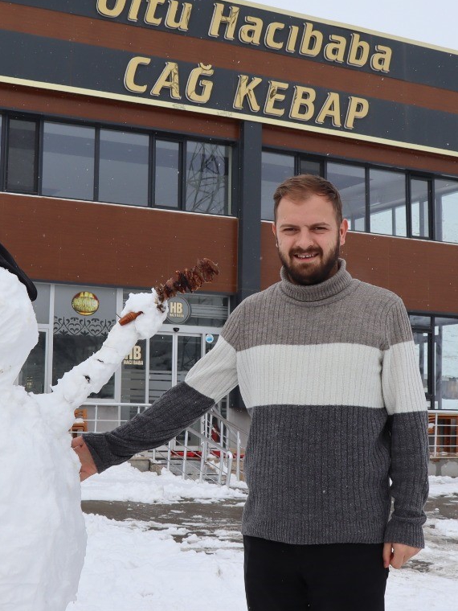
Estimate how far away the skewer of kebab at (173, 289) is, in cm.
269.5
